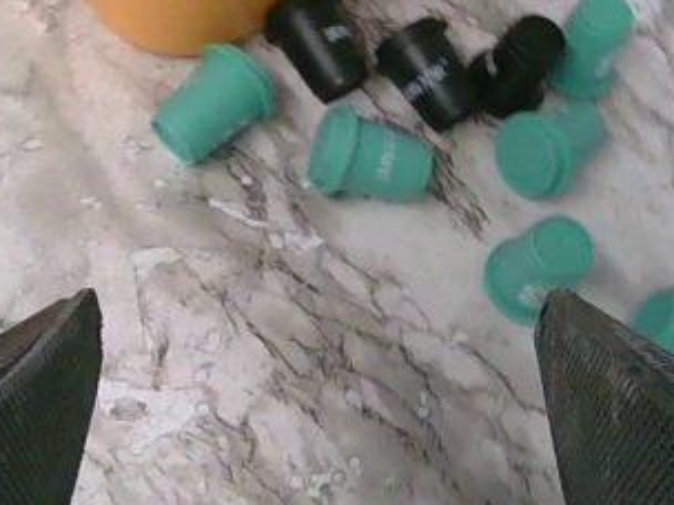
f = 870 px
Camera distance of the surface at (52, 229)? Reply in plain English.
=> Roughly 12.7 in.
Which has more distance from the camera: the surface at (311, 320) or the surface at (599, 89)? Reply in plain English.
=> The surface at (599, 89) is deeper.
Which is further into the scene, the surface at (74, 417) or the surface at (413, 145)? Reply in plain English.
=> Farther: the surface at (413, 145)
